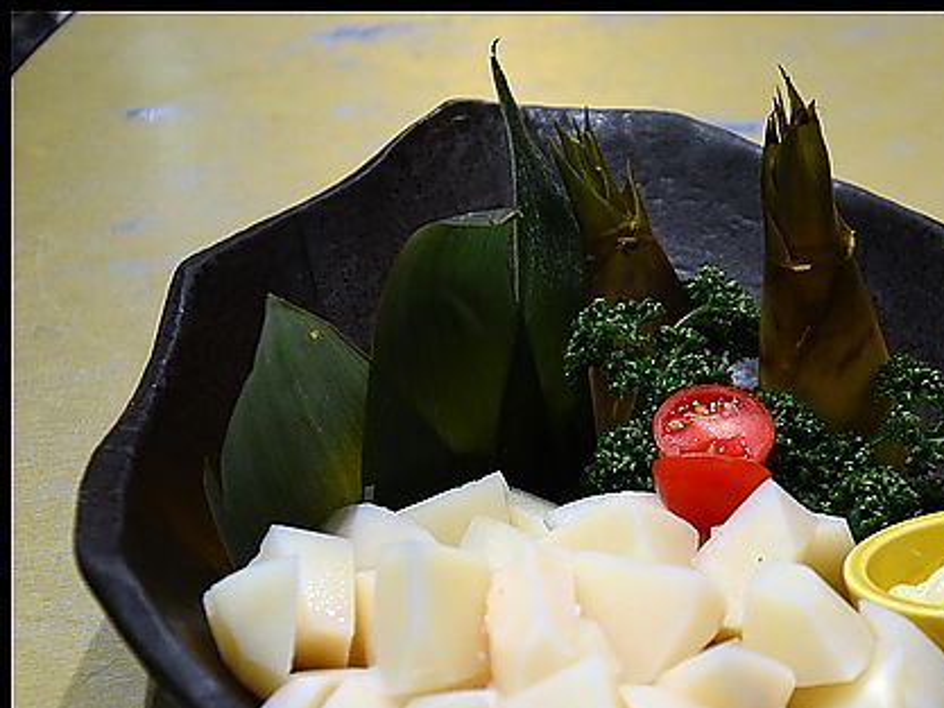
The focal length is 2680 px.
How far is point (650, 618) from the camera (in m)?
0.563
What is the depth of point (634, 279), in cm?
69.0
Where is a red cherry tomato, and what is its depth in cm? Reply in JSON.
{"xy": [714, 424], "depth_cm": 63.9}
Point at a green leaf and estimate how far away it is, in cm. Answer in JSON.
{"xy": [546, 297], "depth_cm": 67.3}
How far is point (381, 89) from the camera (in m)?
1.004
